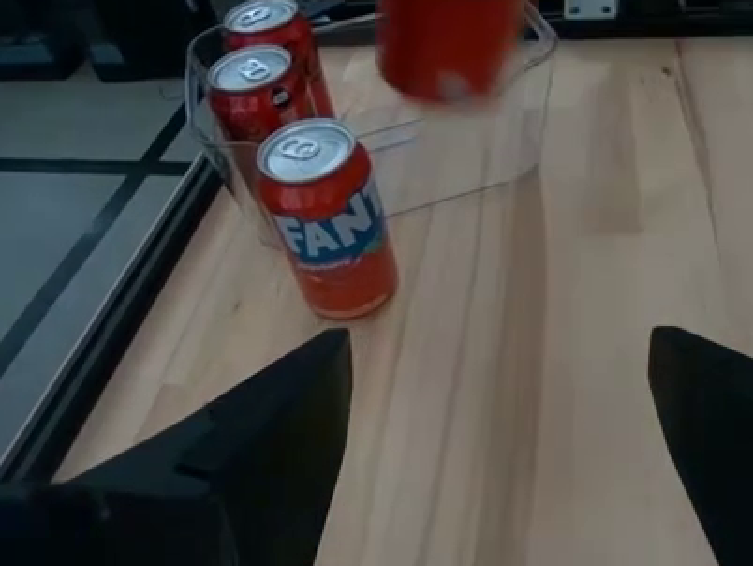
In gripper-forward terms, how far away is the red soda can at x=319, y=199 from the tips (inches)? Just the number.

8.5

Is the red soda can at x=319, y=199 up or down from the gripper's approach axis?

down

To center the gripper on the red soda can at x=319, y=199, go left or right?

left

